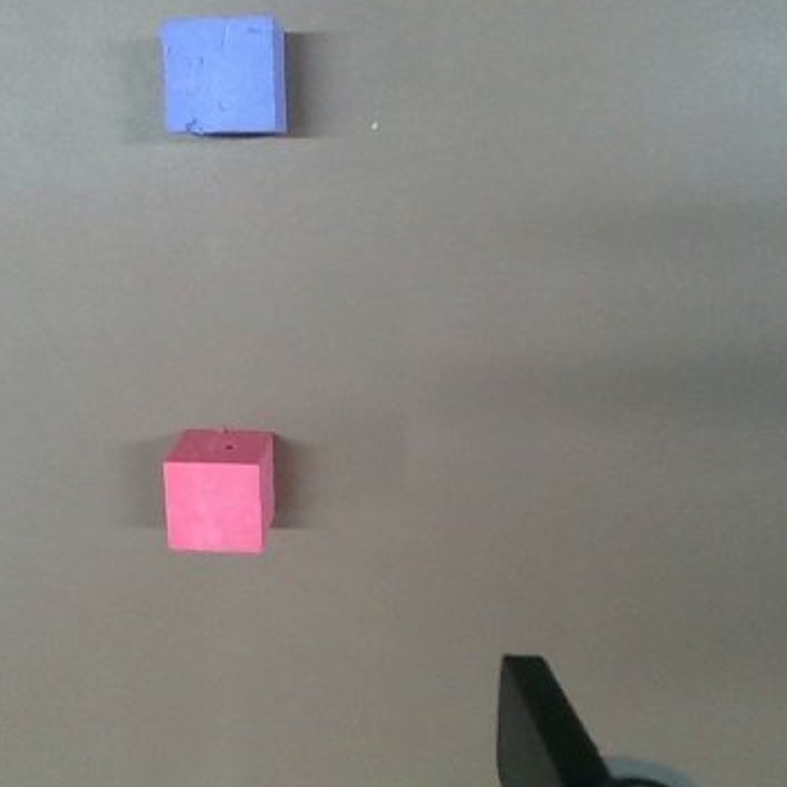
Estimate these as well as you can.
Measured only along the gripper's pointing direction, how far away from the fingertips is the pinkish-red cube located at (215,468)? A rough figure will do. 0.36 meters
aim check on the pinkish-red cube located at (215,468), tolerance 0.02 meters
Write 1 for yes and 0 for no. 0
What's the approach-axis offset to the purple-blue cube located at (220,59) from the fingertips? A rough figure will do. 0.32 meters
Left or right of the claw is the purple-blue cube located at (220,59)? left
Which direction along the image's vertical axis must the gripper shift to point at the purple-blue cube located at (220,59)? up
